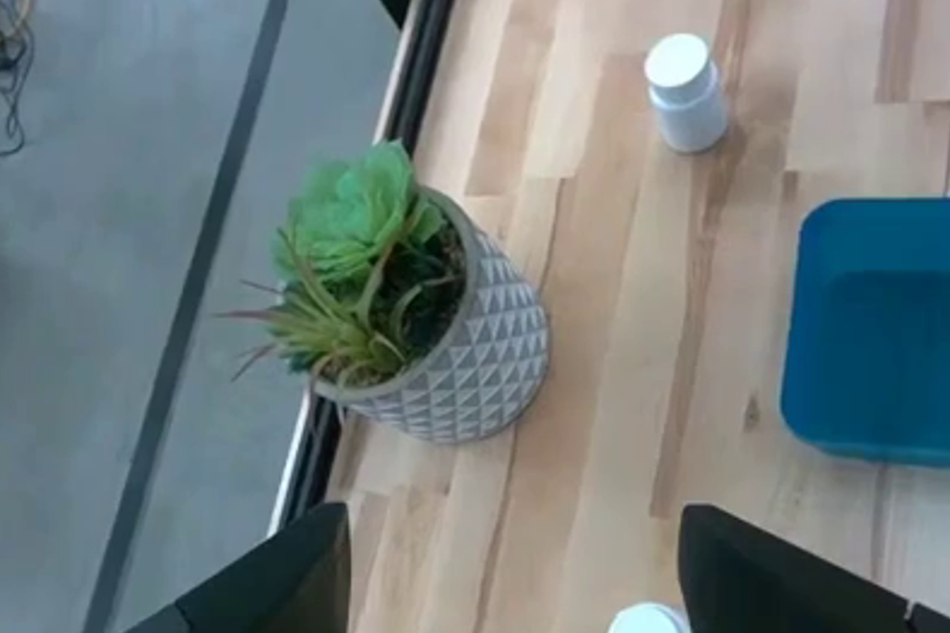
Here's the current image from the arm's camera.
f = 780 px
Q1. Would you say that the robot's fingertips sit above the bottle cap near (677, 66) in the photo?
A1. no

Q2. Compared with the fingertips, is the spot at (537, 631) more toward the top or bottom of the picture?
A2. bottom

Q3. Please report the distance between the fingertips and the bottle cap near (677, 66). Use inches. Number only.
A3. 16.7

